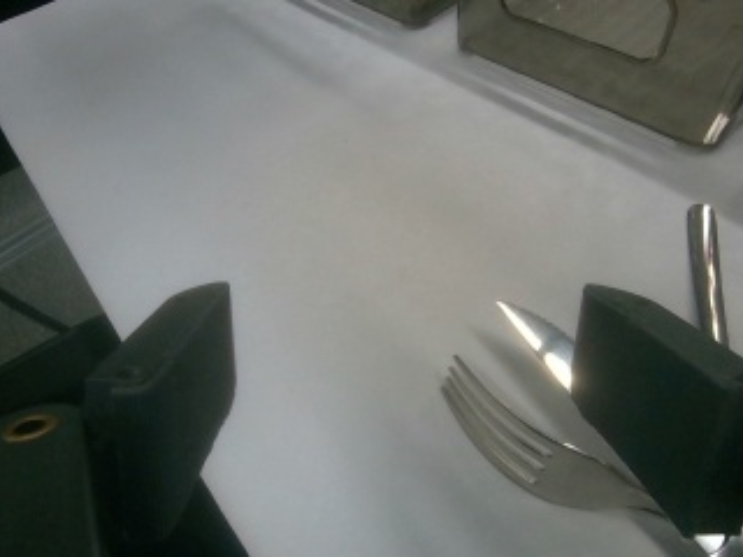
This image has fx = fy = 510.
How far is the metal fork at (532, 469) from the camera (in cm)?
16.7
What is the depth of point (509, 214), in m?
0.220
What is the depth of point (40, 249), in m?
1.211
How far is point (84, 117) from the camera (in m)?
0.312
